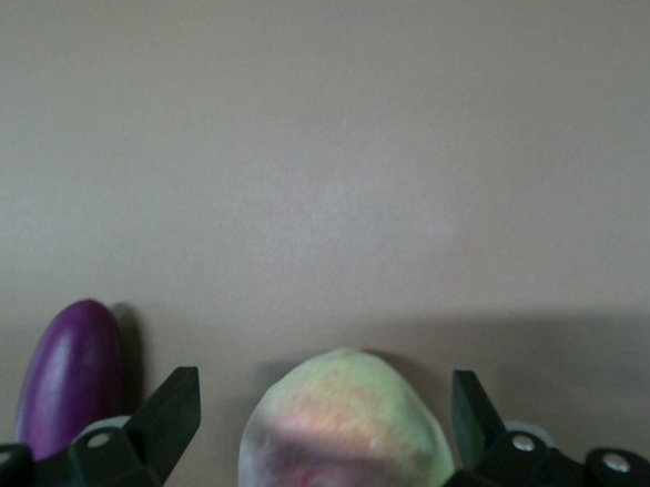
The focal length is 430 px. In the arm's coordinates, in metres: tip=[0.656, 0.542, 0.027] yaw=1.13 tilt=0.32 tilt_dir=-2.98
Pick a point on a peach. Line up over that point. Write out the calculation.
Peach: pixel (351, 419)
Going straight down, the gripper lands at: (329, 378)
Gap right in the picture ≈ 0.013 m
Gap up in the picture ≈ -0.007 m
Picture right, in the arm's axes = (cos(yaw), sin(yaw)) = (cos(1.13), sin(1.13)) = (0.427, 0.904)
Picture up, in the arm's axes = (-sin(yaw), cos(yaw)) = (-0.904, 0.427)
Move = gap right × picture right + gap up × picture up = 0.013 × (0.427, 0.904) + (-0.007) × (-0.904, 0.427) = (0.012, 0.009) m
Goal = tip + move = (0.656, 0.542) + (0.012, 0.009) = (0.668, 0.551) m
Distance to move = √(0.012² + 0.009²) = 0.015 m
Lined up already (within 0.02 m)? 0.015 < 0.02, so yes
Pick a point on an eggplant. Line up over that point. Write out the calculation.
Eggplant: pixel (69, 383)
Going straight down, the gripper lands at: (329, 378)
Gap right in the picture ≈ -0.109 m
Gap up in the picture ≈ -0.004 m
Picture right, in the arm's axes = (cos(yaw), sin(yaw)) = (cos(1.13), sin(1.13)) = (0.427, 0.904)
Picture up, in the arm's axes = (-sin(yaw), cos(yaw)) = (-0.904, 0.427)
Move = gap right × picture right + gap up × picture up = -0.109 × (0.427, 0.904) + (-0.004) × (-0.904, 0.427) = (-0.043, -0.100) m
Goal = tip + move = (0.656, 0.542) + (-0.043, -0.100) = (0.613, 0.442) m
Distance to move = √((-0.043)² + (-0.100)²) = 0.109 m
Lined up already (within 0.02 m)? 0.109 ≥ 0.02, so no
